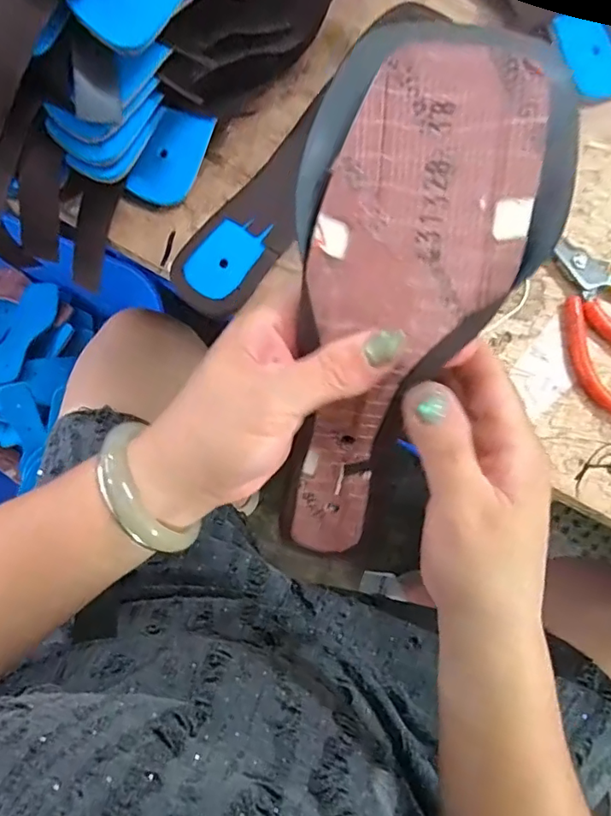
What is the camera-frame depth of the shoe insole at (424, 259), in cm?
24.0
